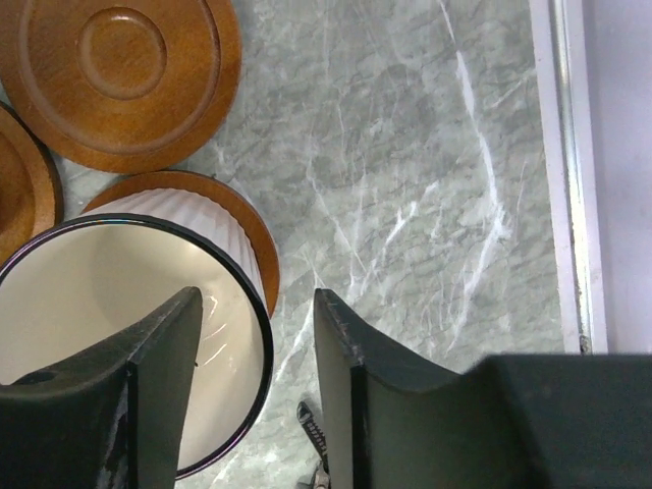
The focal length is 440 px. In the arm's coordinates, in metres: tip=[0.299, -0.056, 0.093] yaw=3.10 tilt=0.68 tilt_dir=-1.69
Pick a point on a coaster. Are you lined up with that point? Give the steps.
Coaster: at (118, 68)
Going straight down, the gripper lands at: (254, 249)
Gap right in the picture ~ -0.062 m
Gap up in the picture ~ 0.087 m
Picture right, in the arm's axes = (cos(yaw), sin(yaw)) = (cos(3.10), sin(3.10)) = (-0.999, 0.042)
Picture up, in the arm's axes = (-sin(yaw), cos(yaw)) = (-0.042, -0.999)
Move = gap right * picture right + gap up * picture up = -0.062 * (-0.999, 0.042) + 0.087 * (-0.042, -0.999) = (0.058, -0.090) m
Target = tip + move = (0.299, -0.056) + (0.058, -0.090) = (0.357, -0.146) m
Length of the move = sqrt(0.058**2 + (-0.090)**2) = 0.107 m
Lined up (within 0.02 m)? 0.107 >= 0.02, so no
